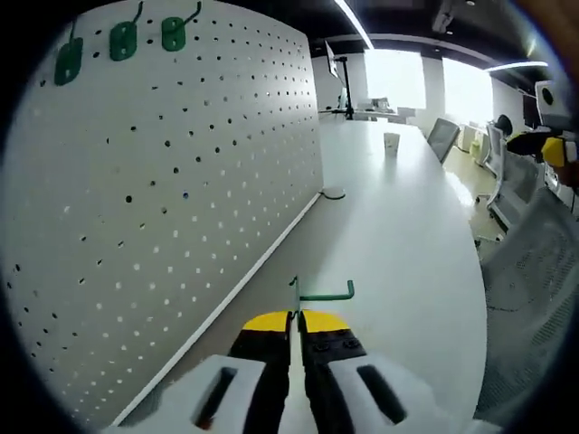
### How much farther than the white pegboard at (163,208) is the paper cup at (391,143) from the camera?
~488 millimeters

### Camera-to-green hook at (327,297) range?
~223 millimeters

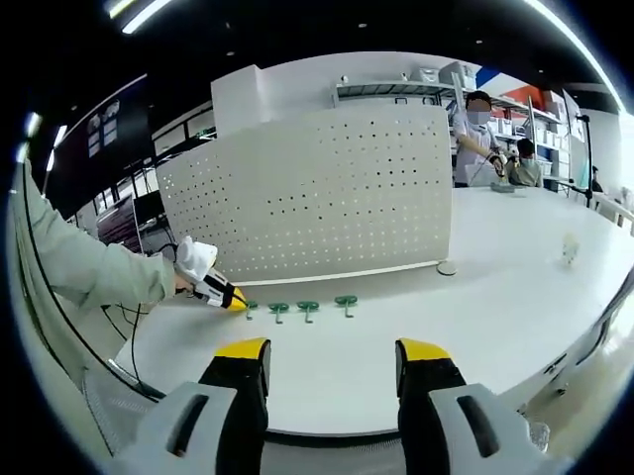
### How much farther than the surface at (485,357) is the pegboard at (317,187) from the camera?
~191 millimeters

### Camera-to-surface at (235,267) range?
~501 millimeters

